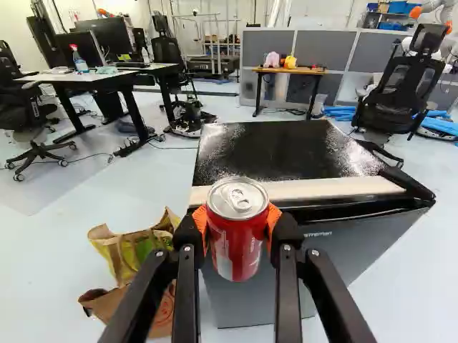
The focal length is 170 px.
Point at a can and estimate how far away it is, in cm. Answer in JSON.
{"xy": [236, 246], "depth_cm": 15.1}
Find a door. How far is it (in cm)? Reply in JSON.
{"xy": [343, 246], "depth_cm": 37.5}
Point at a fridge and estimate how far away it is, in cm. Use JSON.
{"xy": [268, 153], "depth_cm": 44.7}
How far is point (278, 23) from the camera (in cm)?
288.3
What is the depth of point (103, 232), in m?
0.846
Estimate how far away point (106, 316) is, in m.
0.617
